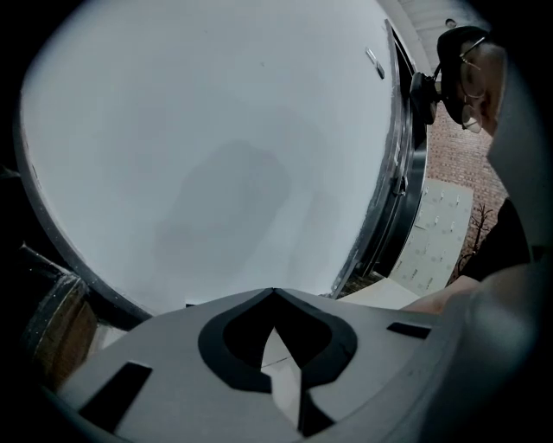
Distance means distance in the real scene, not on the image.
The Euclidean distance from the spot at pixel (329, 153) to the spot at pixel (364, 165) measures 21.5 cm.
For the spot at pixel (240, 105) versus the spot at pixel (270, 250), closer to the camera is the spot at pixel (240, 105).
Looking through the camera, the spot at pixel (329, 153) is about 33.0 cm away.
